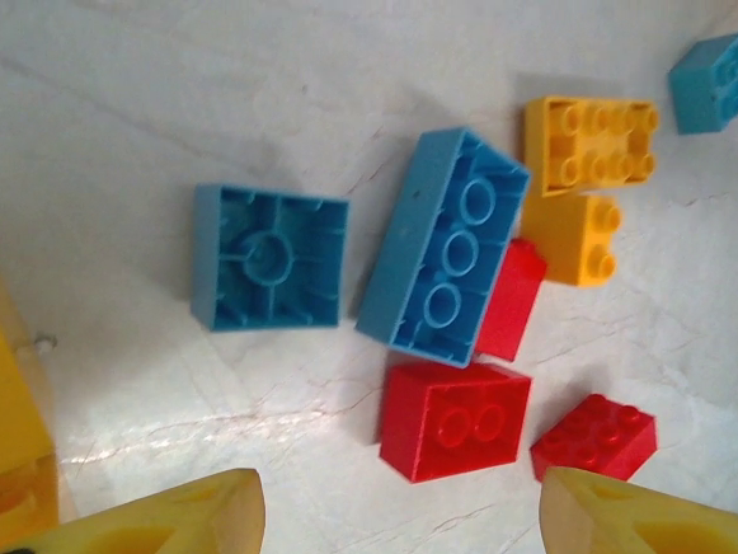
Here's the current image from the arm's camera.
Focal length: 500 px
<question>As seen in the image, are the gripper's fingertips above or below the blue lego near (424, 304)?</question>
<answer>below</answer>
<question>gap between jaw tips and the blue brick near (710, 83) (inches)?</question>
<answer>9.0</answer>
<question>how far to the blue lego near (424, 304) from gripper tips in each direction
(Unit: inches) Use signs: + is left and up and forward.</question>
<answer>(-0.3, 0.4, 2.3)</answer>
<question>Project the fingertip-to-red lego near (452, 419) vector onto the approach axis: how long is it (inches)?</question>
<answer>2.3</answer>
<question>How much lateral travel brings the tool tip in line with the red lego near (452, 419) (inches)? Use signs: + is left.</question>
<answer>-0.7</answer>
